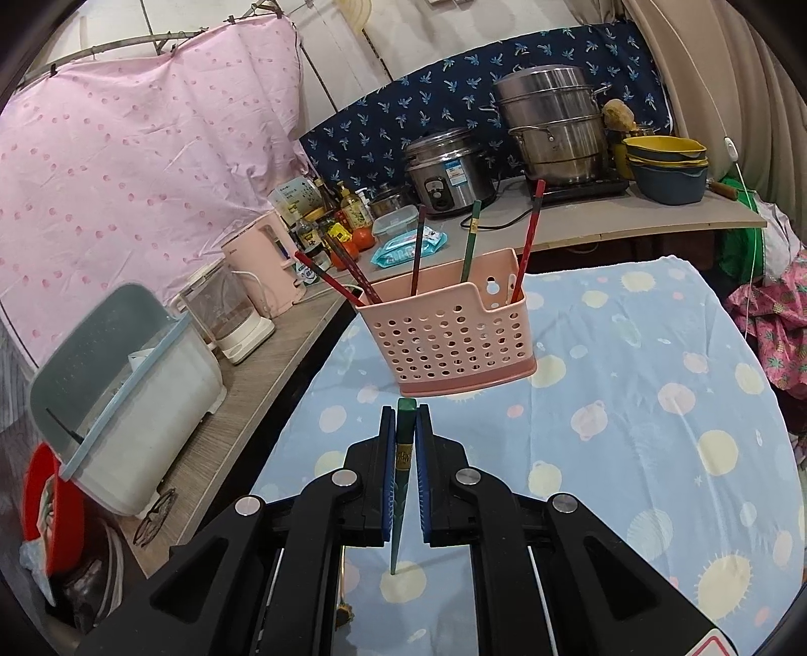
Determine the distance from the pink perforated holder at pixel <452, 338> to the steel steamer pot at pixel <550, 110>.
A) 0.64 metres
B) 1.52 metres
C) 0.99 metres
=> A
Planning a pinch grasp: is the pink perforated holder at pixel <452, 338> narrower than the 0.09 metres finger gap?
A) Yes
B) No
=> B
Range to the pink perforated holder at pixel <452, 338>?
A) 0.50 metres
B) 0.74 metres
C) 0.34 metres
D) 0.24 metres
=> C
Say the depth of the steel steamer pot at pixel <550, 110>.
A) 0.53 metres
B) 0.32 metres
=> A
